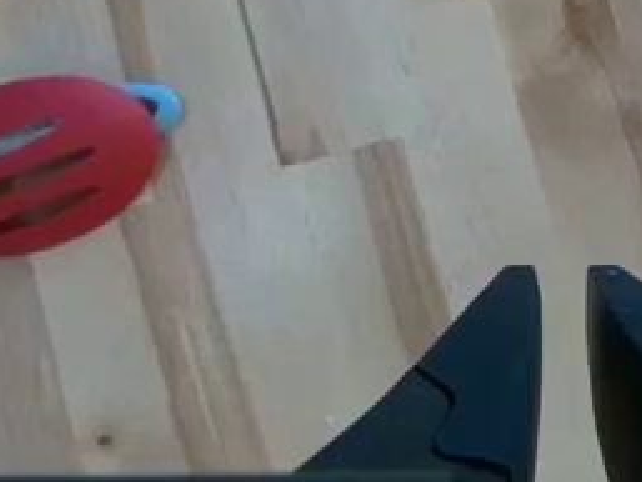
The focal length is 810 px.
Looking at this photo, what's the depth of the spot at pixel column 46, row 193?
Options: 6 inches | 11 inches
11 inches
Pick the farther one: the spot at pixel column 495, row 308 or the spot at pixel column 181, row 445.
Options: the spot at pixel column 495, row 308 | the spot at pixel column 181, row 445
the spot at pixel column 181, row 445
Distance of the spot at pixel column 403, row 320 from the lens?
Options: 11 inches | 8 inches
11 inches
